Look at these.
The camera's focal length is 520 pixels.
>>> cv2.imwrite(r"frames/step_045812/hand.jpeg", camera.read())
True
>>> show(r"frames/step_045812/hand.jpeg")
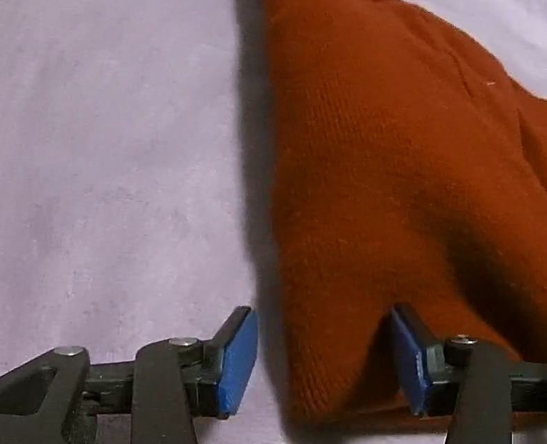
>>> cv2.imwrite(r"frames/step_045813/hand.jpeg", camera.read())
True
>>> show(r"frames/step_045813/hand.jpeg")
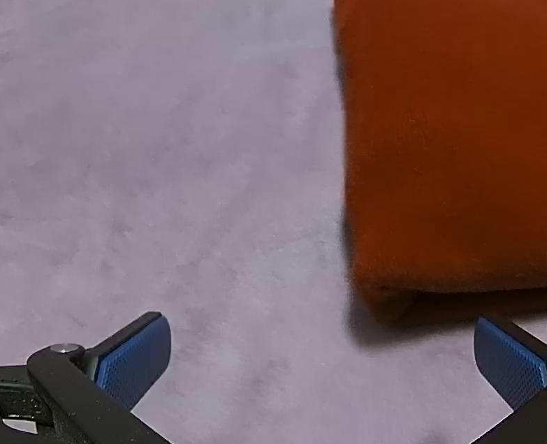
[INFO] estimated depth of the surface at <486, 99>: 22 cm
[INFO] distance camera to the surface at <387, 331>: 22 cm
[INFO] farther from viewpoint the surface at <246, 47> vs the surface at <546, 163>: The surface at <246, 47>
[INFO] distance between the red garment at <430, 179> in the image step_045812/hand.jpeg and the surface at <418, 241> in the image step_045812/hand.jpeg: 2 cm
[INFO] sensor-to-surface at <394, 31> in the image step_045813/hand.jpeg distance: 25 cm
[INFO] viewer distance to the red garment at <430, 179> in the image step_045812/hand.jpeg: 16 cm
